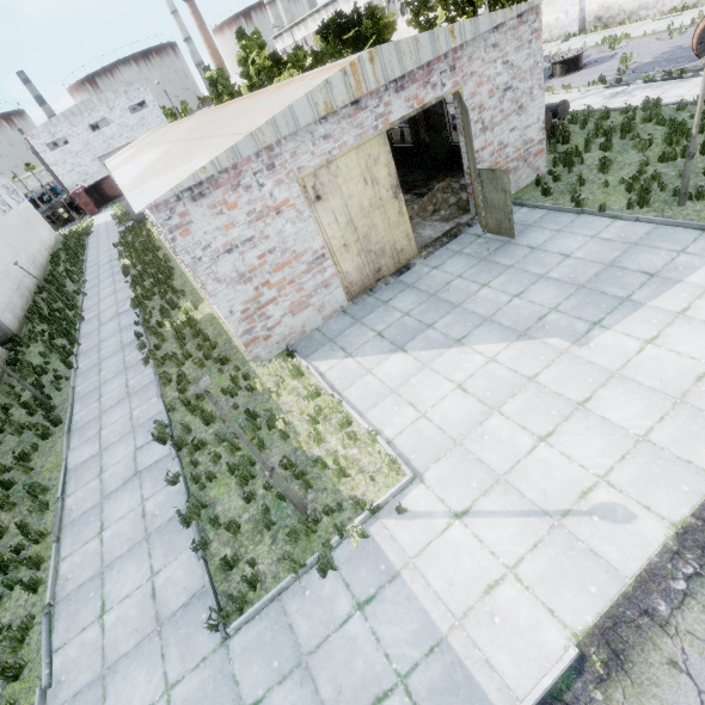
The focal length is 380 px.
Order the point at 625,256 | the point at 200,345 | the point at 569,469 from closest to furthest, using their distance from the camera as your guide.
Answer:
the point at 569,469 → the point at 625,256 → the point at 200,345

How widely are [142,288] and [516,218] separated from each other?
698 inches

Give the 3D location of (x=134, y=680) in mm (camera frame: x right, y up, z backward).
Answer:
(-3437, -5154, -6057)

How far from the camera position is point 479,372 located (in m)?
8.24

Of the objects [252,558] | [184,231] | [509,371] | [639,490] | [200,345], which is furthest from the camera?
[200,345]

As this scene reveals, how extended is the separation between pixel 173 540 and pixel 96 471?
4.16 m

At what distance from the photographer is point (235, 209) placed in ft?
29.9

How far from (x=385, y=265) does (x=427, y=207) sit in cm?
449

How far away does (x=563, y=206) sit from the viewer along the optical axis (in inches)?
471

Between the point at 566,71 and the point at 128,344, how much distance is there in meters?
28.0

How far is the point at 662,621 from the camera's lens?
457cm

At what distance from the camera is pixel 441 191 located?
14579 millimetres

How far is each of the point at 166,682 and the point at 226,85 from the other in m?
58.6

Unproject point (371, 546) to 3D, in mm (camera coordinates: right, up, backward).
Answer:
(297, -3179, -6332)

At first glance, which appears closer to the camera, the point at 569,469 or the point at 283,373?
the point at 569,469

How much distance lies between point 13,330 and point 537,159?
27.7 m

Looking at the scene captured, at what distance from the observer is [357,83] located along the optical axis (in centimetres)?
914

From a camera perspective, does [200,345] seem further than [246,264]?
Yes

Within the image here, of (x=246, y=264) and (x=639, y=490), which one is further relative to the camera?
(x=246, y=264)

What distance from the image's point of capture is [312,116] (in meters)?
8.92

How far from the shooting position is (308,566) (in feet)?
20.9

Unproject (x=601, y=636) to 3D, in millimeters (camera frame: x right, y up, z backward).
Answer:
(2963, -3375, -4652)

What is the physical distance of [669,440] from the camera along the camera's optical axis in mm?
5976
